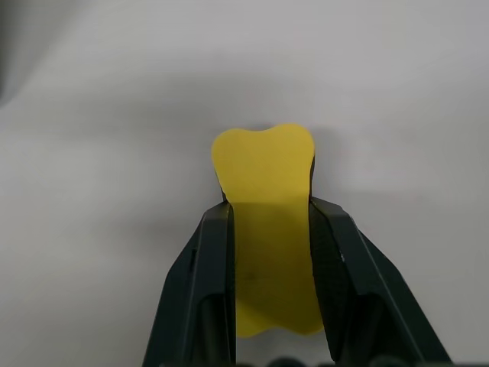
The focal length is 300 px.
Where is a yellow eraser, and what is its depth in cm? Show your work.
Pixel: (263, 164)
Edge pixels: (262, 130), (273, 327)
Span in the image = sqrt((273 - 262)**2 + (327 - 130)**2) = 197 px
Actual span ~ 5.9 cm
Depth = focal length * actual span / span in the image = 300 * 5.9 / 197 = 9.0 cm
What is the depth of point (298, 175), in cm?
9.3
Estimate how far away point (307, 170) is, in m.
0.094
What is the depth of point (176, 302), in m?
0.061
